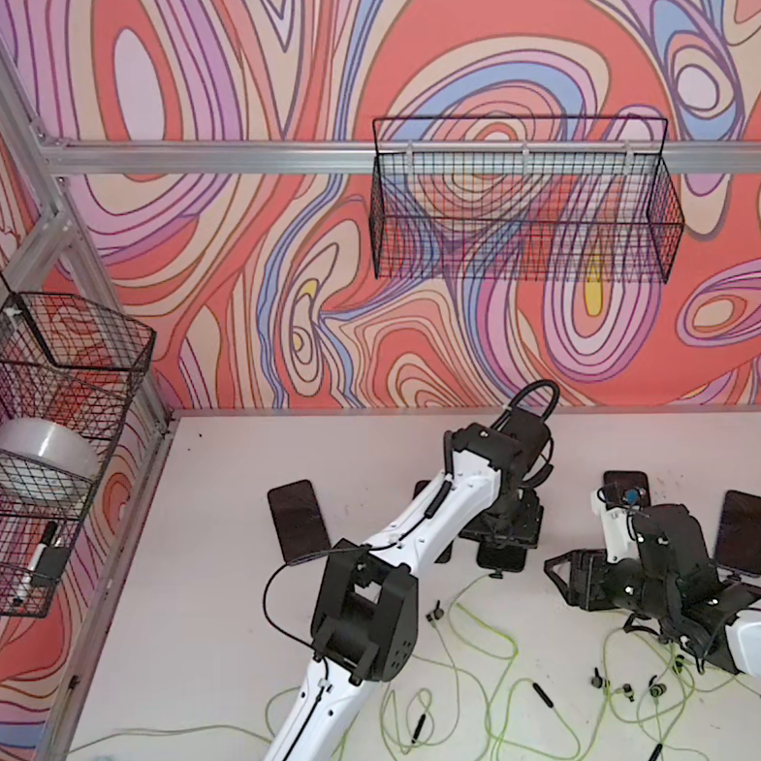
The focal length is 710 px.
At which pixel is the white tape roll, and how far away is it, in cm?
(29, 452), 74.3 cm
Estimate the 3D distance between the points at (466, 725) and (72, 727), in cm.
49.9
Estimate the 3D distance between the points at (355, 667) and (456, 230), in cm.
64.8
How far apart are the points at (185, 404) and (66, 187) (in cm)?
40.7
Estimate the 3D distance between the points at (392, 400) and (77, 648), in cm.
61.6
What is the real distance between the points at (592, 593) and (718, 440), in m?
0.571
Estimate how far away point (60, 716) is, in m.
0.937
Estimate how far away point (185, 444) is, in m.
1.189
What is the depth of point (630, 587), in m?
0.771
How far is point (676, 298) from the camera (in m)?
1.110
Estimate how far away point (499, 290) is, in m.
1.093
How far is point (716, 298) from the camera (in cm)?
109.8
